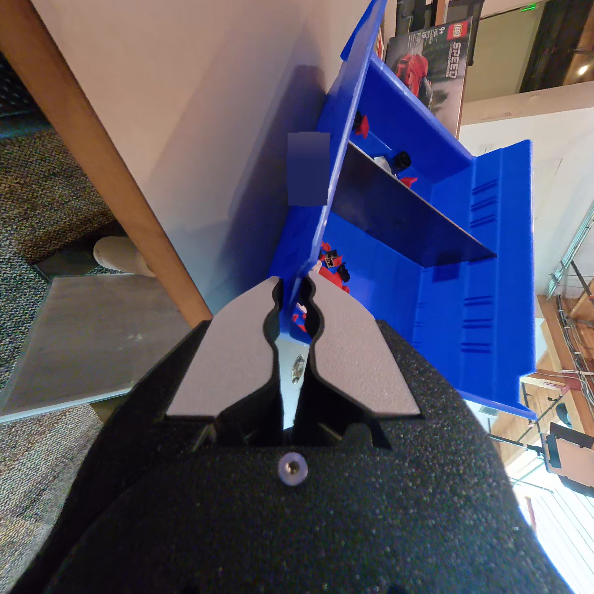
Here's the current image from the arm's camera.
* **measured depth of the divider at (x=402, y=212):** 0.22 m
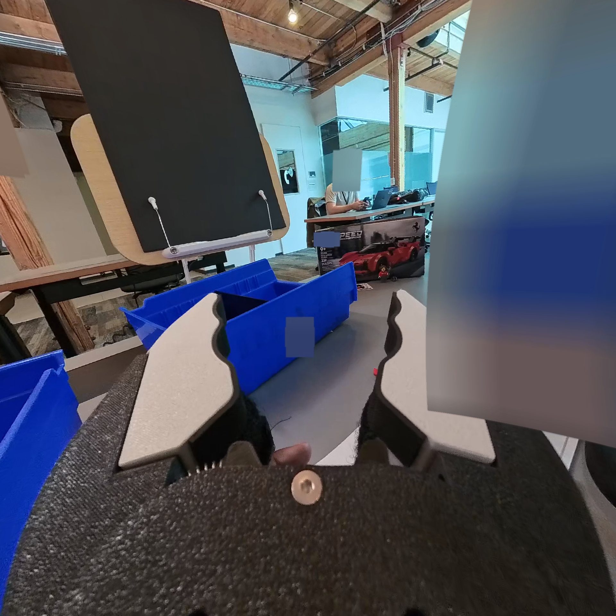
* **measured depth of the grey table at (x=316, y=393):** 0.30 m
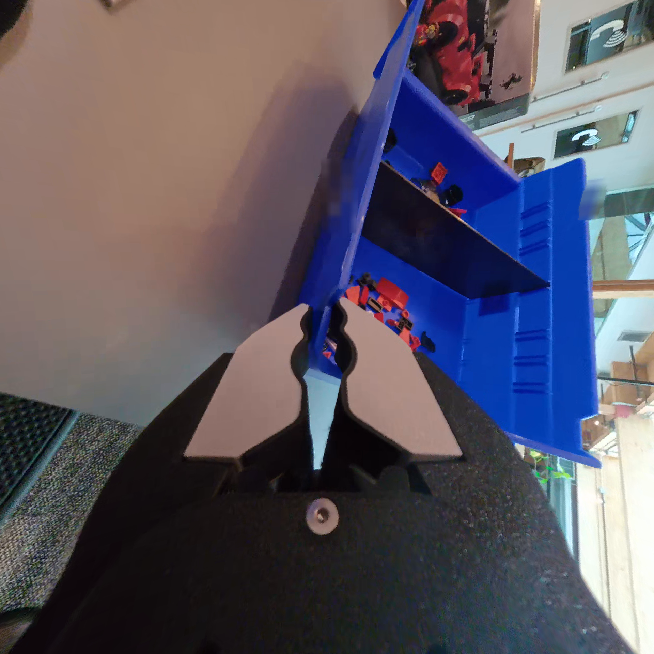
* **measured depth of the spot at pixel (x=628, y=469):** 4.68 m
